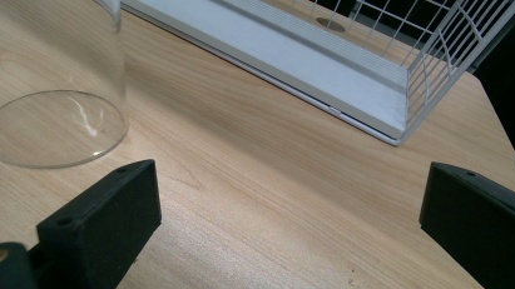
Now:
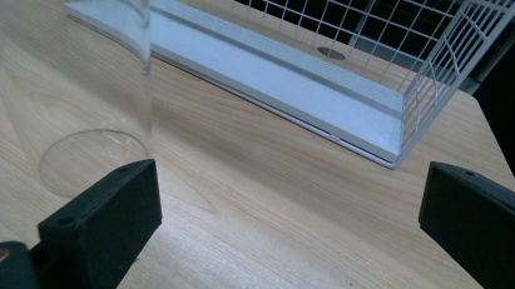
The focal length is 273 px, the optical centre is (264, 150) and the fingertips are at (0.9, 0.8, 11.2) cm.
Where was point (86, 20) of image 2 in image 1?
out of view
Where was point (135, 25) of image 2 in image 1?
out of view
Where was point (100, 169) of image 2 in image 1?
[65, 136]
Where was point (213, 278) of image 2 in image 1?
[195, 263]
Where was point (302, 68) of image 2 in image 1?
[301, 36]
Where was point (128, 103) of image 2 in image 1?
[99, 62]
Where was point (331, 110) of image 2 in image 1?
[332, 81]
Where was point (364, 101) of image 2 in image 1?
[366, 74]
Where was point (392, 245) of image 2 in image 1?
[397, 228]
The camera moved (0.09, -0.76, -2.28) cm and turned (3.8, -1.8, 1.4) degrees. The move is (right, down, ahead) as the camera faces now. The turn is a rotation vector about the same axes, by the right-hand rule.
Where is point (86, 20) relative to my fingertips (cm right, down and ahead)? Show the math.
Same point in image 1: out of view, so can't triangulate
Estimated depth ≈ 9.9 cm
Right of the camera = (x - centre x) × depth / focal length = (86 - 264) × 9.9 / 273 = -6.5 cm
Down from the camera = (y - centre y) × depth / focal length = (20 - 150) × 9.9 / 273 = -4.7 cm
From the fingertips = (right, down, depth) - fingertips = (-6.5, -4.7, 9.9) - (0.9, 0.8, 11.2) = (-7.4, -5.5, -1.3) cm
If I closed now, would that point be between the fingertips? no
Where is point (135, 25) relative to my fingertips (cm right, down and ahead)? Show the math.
Same point in image 1: out of view, so can't triangulate
Estimated depth ≈ 11.8 cm
Right of the camera = (x - centre x) × depth / focal length = (135 - 264) × 11.8 / 273 = -5.6 cm
Down from the camera = (y - centre y) × depth / focal length = (25 - 150) × 11.8 / 273 = -5.4 cm
From the fingertips = (right, down, depth) - fingertips = (-5.6, -5.4, 11.8) - (0.9, 0.8, 11.2) = (-6.5, -6.2, 0.6) cm
If I closed now, would that point be between the fingertips? no
